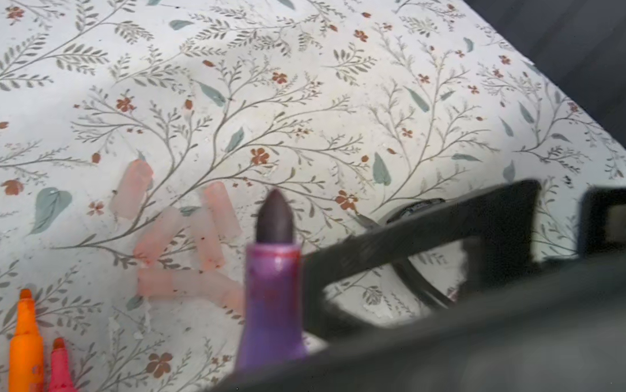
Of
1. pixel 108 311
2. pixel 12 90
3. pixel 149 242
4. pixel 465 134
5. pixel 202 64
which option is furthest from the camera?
pixel 465 134

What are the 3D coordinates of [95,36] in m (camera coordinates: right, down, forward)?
(-0.172, -0.116, 0.303)

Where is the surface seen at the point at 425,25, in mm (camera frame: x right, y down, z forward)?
(125, -179, 497)

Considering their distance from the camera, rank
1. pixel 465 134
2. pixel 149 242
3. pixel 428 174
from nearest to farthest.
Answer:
1. pixel 149 242
2. pixel 428 174
3. pixel 465 134

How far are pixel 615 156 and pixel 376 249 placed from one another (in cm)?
50.1

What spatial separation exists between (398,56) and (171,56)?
0.779 ft

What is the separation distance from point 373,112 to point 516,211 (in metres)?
0.276

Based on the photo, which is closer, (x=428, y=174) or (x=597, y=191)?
(x=597, y=191)

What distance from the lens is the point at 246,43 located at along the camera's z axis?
1.199 ft

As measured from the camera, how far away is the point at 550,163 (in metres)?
0.436

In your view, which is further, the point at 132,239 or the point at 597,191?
the point at 132,239

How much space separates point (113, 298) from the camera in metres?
0.204

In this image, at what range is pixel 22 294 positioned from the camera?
0.592 feet

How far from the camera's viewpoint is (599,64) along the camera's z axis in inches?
21.31

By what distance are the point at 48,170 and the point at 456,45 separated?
17.58 inches

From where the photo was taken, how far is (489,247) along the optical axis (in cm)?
11.1

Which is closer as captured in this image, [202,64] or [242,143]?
[242,143]

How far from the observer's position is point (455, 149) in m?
0.393

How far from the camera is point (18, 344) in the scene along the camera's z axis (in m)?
0.165

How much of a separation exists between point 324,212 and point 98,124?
171 millimetres

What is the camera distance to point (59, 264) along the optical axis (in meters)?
0.203

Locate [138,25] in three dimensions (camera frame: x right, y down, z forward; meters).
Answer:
(-0.148, -0.131, 0.327)

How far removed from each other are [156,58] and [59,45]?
7.1cm
